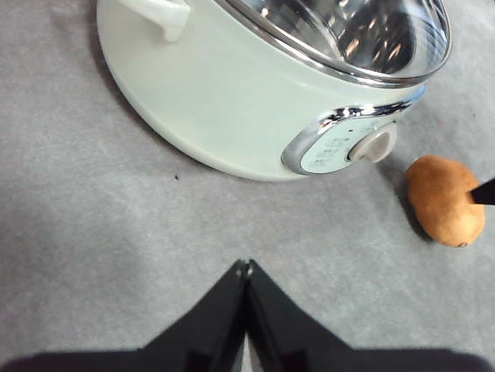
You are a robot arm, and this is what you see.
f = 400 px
Operator: If the gripper must move away from the potato, should it shift left or right in this view?
Robot: left
Operator: Suppose a toy car drives from the potato straight to the photo's right side. Does it have to cross the middle of the photo?
Robot: no
